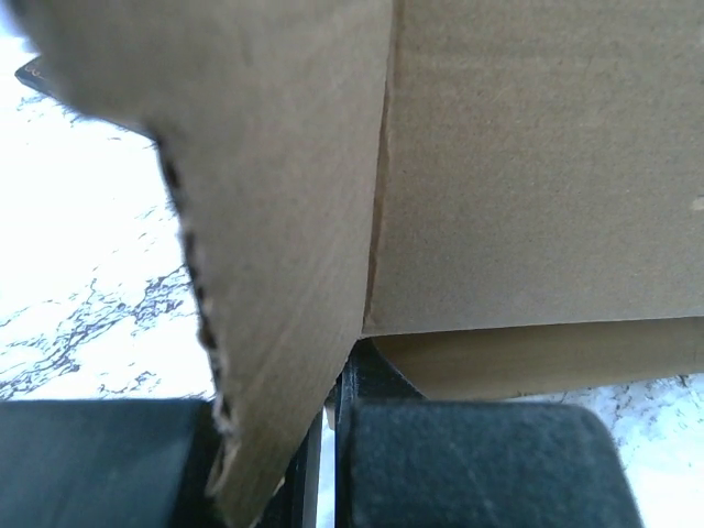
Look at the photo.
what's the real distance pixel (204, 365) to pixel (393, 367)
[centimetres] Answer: I'd say 13.7 cm.
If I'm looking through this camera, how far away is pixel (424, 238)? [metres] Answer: It's roughly 0.099 m from the lens.
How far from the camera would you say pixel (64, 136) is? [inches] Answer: Around 12.0 in.
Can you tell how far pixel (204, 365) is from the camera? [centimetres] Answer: I'd say 20.4 cm.
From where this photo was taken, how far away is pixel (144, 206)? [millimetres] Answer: Maybe 263 mm.
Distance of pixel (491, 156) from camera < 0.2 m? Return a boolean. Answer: True
